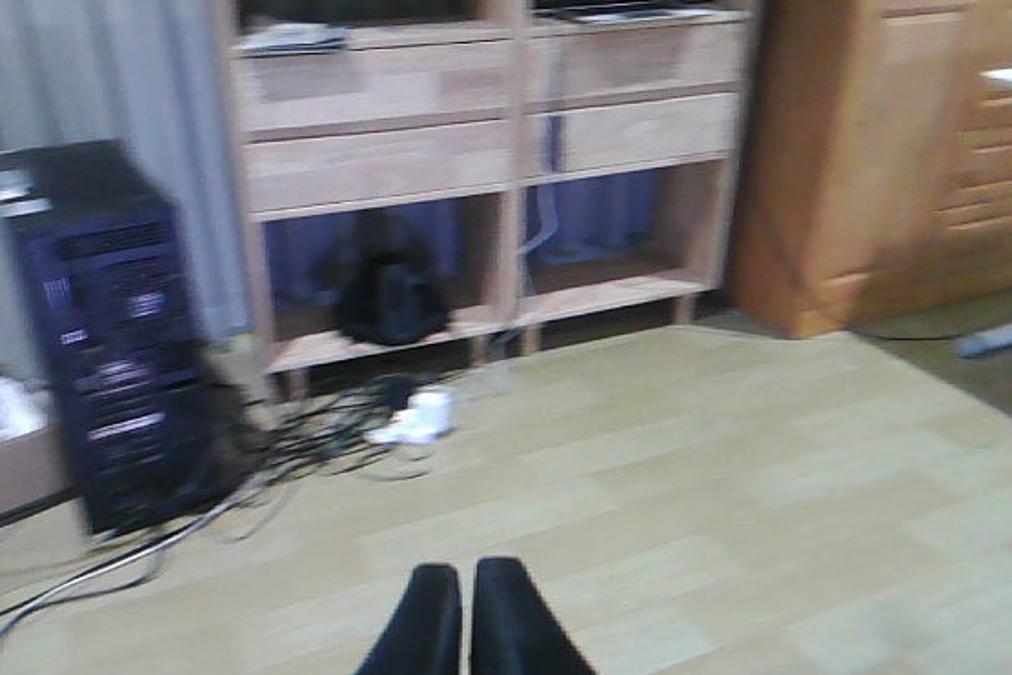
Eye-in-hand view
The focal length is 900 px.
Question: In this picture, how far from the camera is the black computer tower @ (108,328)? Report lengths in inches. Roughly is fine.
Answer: 56 in

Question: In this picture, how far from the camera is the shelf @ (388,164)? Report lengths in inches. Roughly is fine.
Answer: 69 in

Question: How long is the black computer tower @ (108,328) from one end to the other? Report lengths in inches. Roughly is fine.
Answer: 29 in

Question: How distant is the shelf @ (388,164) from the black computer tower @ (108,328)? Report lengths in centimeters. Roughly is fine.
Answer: 63 cm

